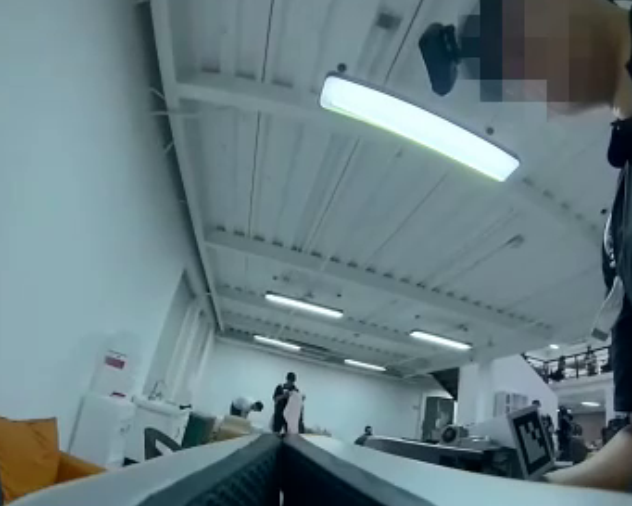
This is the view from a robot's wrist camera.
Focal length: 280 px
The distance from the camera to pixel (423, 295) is 349 cm.
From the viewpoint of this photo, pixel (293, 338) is 488 cm away.
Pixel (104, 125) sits 122 cm from the camera.
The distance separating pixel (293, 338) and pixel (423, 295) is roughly 247 cm.
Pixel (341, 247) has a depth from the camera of 314 cm.
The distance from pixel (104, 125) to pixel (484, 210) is 277 cm.
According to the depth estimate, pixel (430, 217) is 251 cm from the camera.
